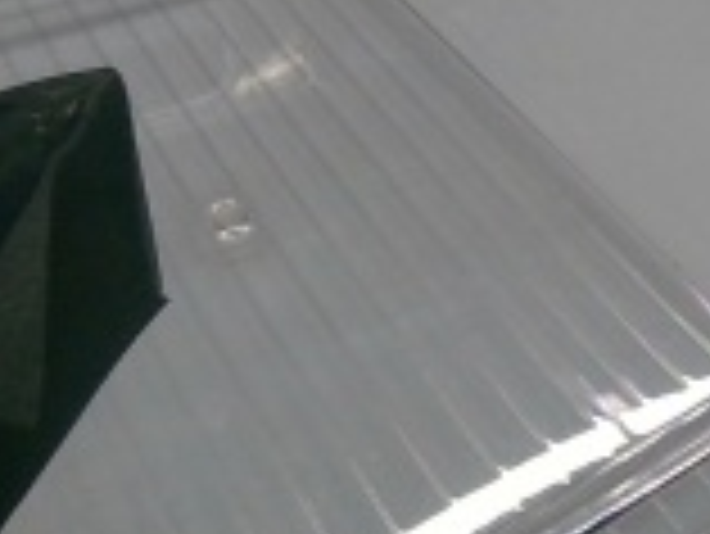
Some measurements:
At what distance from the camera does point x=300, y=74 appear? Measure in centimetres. 27.2
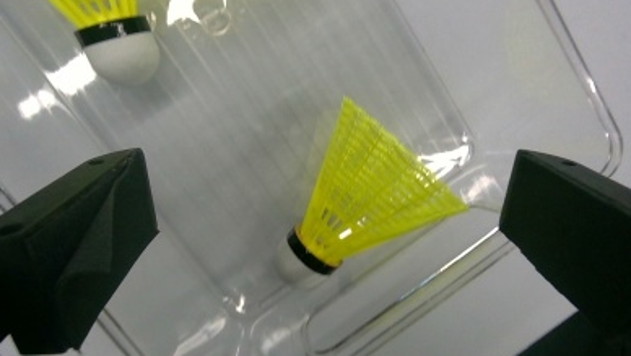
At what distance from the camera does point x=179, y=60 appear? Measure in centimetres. 16.2
